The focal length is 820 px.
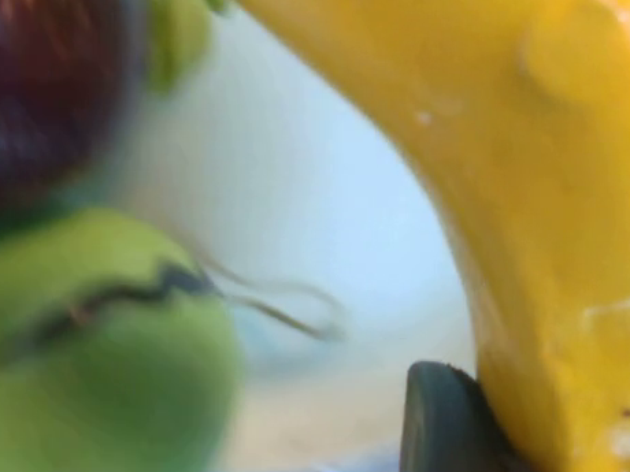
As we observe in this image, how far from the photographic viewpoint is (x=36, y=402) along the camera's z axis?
0.146m

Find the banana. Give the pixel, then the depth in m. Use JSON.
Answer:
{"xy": [540, 171], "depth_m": 0.072}

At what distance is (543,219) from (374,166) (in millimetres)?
130

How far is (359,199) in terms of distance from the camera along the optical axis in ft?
0.673

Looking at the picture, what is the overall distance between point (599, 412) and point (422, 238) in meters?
0.135

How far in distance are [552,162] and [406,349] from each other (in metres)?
0.157

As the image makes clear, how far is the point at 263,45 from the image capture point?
0.624 ft

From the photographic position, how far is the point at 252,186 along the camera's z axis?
20.3cm

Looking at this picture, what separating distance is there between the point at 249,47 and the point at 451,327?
3.55 inches

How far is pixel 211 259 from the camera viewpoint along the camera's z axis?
0.210m

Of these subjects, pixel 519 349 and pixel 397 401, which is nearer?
pixel 519 349

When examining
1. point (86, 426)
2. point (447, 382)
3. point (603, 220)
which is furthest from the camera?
point (86, 426)

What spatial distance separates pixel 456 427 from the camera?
9.3cm

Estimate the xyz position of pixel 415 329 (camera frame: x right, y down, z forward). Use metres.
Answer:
(0.027, 0.025, 0.221)

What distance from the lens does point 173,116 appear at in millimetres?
195

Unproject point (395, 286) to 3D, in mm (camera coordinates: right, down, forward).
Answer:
(21, 13, 215)

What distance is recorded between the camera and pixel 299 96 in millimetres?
195

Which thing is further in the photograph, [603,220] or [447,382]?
[447,382]
